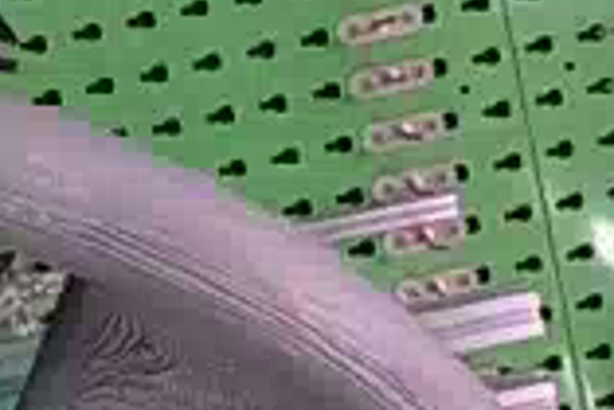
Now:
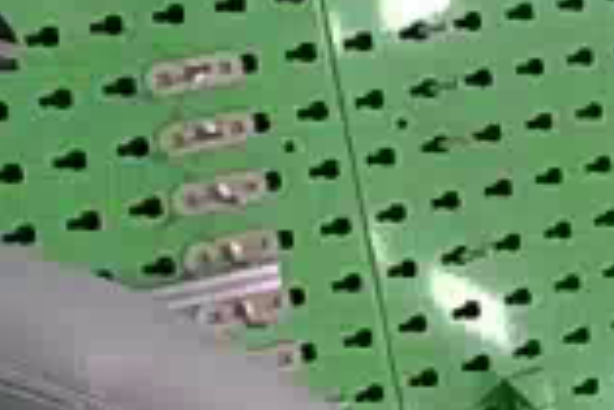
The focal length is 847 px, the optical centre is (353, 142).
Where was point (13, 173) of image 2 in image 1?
[227, 115]
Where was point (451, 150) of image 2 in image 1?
out of view
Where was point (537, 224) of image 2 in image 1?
out of view
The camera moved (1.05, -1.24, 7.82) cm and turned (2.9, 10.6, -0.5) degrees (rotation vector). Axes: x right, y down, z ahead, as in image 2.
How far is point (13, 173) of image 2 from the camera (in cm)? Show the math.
Match in image 1: (227, 115)
Lens distortion: small
Corrected for the turn = (227, 115) rotated by (-2.9, -10.6, 0.5) degrees = (60, 156)
Shift in x = 60 - 13 = 47 px
Pixels from centre = 60 - 353 = -293 px
Depth = (focal length * move right - pixels from centre * move ahead) / shift = (847 * 1.05 - (-293) * 7.82) / 47 = (889.35 - (-2291.26)) / 47 = 3180.61 / 47 = 67.7 cm
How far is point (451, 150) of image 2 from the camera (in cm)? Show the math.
Match in image 1: out of view, so can't triangulate
Depth ~ 74.2 cm
